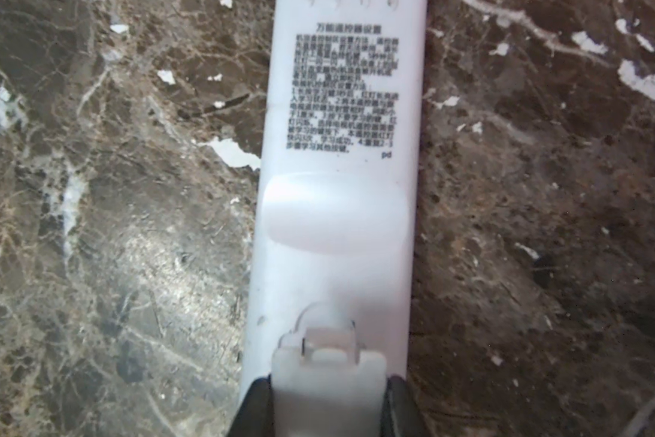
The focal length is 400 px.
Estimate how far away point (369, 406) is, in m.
0.08
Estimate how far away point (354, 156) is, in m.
0.12
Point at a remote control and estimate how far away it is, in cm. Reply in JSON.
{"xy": [345, 95], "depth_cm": 12.2}
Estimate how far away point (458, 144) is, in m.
0.14
